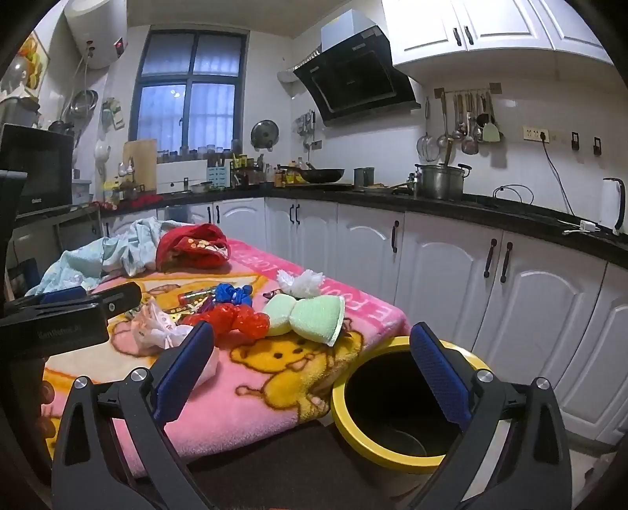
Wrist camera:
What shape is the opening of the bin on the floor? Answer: Round
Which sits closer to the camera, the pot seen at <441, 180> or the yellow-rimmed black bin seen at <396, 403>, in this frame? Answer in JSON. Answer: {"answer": "yellow-rimmed black bin"}
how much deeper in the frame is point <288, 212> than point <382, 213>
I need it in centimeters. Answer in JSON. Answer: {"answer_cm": 63}
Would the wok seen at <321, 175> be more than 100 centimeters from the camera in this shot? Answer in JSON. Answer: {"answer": true}
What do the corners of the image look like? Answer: Dark, with a rounded black border
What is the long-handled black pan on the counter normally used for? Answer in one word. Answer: Cooking
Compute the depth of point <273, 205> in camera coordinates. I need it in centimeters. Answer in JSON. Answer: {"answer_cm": 174}
